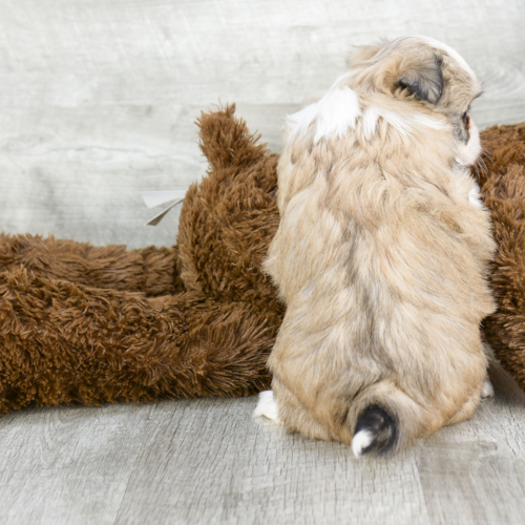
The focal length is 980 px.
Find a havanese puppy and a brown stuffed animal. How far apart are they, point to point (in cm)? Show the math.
Havanese puppy: at (381, 254), depth: about 49.5 cm
Brown stuffed animal: at (236, 313), depth: about 58.4 cm
Gap across the image: about 9.3 cm
Depth gap = 58.4 - 49.5 = 8.9 cm
Total distance = sqrt(gap across the image^2 + depth gap^2) = sqrt(9.3^2 + 8.9^2) = 12.9 cm
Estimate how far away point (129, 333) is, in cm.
56.6
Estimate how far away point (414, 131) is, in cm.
52.9
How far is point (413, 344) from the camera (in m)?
0.481
